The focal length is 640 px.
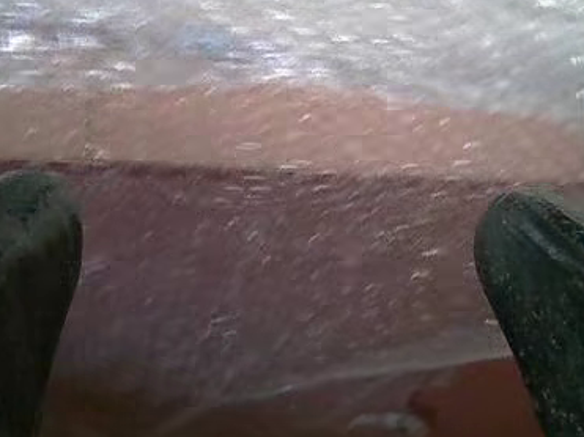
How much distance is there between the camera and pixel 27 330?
0.253ft

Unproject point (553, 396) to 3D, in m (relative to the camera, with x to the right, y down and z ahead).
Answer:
(0.033, 0.023, 0.085)

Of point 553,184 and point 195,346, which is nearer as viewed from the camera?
point 553,184

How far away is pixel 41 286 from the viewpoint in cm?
8.2

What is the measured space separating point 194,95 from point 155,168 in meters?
0.052

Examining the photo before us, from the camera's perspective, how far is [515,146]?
32.9 cm

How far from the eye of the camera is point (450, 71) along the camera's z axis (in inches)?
12.12

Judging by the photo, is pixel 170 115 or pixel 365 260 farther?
pixel 365 260

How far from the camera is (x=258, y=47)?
0.272m

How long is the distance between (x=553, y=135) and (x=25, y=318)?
0.306 m

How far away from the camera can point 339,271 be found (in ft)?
1.297

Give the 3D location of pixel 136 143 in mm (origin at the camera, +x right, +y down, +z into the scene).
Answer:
(-71, -34, 282)

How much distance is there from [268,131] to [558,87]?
0.495 feet

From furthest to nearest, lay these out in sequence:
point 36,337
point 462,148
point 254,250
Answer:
point 254,250 > point 462,148 > point 36,337

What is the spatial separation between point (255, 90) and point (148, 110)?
0.154 feet

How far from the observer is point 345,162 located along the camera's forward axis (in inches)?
12.52

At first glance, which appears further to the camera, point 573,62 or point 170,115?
point 573,62

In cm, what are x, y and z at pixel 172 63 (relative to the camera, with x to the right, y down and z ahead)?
(-5.0, -6.4, 25.6)

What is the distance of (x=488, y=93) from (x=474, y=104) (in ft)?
0.037

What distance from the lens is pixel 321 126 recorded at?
0.964ft

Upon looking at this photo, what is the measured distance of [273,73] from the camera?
0.271m

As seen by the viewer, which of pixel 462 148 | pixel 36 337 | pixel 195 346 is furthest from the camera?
pixel 195 346

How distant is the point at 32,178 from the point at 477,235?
0.236 ft
